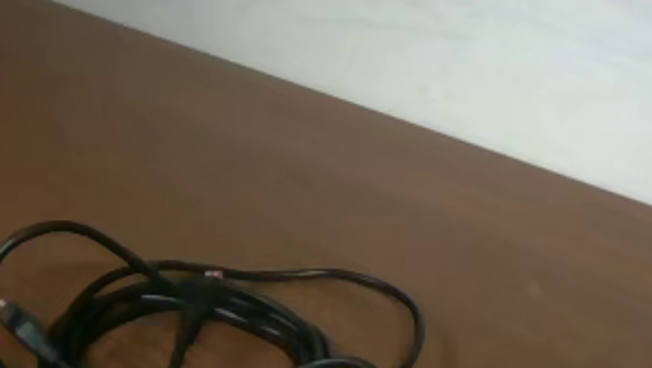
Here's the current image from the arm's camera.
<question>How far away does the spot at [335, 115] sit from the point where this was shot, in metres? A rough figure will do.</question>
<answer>0.71 m or so.</answer>
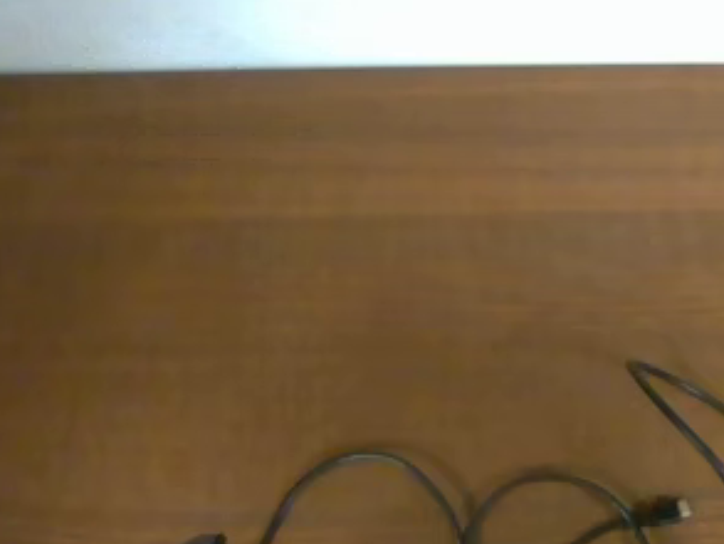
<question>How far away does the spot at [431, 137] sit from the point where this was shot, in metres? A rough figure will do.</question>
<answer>0.69 m or so.</answer>
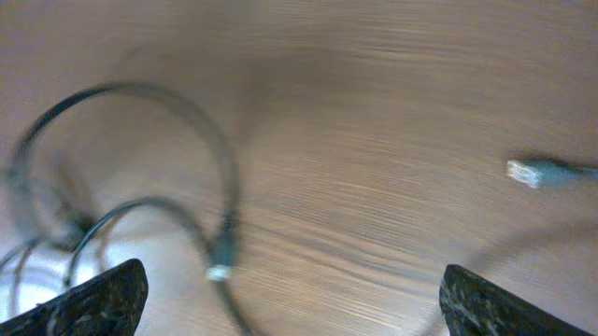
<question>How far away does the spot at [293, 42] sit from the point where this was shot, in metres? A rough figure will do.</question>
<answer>0.27 m or so.</answer>
